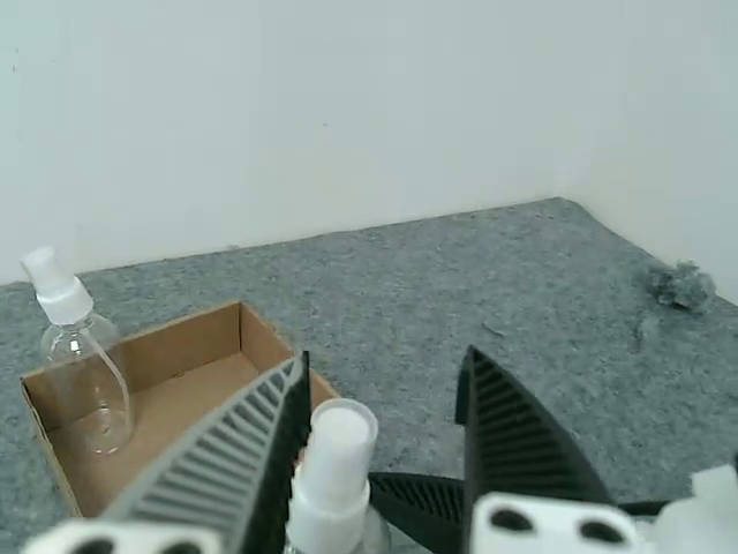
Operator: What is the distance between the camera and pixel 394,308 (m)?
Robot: 0.565
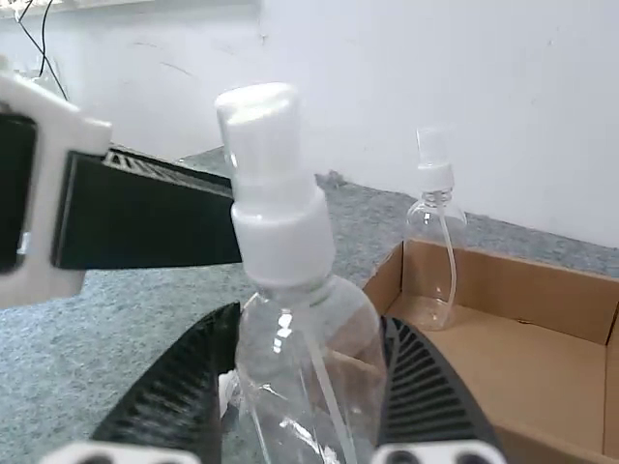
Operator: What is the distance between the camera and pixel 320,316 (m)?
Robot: 0.112
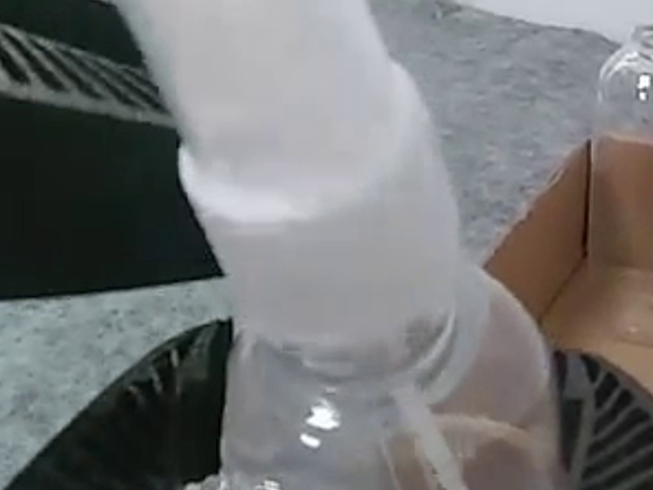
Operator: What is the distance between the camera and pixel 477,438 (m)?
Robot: 0.113
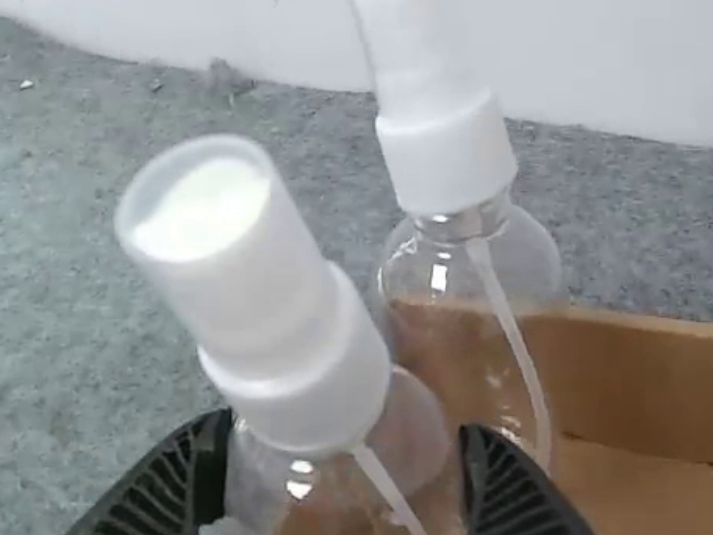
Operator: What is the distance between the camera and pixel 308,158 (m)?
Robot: 0.345
